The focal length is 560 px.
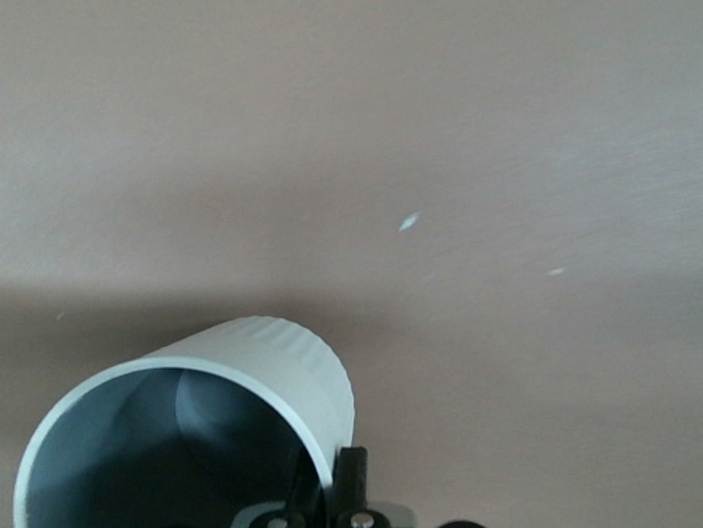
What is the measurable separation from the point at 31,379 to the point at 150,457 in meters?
0.111

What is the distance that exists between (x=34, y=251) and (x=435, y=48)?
213 mm

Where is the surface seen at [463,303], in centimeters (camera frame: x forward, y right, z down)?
(24.9, 5.0, 1.8)

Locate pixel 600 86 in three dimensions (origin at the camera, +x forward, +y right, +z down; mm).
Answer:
(239, 108, -77)

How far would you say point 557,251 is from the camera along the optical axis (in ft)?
0.799

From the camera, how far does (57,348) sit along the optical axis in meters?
0.275

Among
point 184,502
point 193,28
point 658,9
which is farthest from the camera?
point 193,28

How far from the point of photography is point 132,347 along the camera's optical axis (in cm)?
27.0

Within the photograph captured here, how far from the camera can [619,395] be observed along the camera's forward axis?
9.51 inches

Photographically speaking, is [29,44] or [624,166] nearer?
[624,166]

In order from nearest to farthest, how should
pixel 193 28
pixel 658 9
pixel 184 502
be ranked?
pixel 184 502 < pixel 658 9 < pixel 193 28

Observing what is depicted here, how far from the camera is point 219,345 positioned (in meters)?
0.171

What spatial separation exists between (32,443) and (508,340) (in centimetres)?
18.3

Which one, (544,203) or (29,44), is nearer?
(544,203)

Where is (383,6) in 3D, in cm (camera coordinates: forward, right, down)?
(25.0, 1.4, -11.4)

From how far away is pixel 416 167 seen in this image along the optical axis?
25.0cm

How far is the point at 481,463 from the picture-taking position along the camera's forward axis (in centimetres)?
25.0

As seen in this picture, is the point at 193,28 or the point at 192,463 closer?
the point at 192,463

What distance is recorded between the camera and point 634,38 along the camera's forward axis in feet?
0.778

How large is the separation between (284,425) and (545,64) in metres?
0.190

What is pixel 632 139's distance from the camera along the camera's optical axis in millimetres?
238

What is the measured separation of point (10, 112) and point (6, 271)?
0.253ft
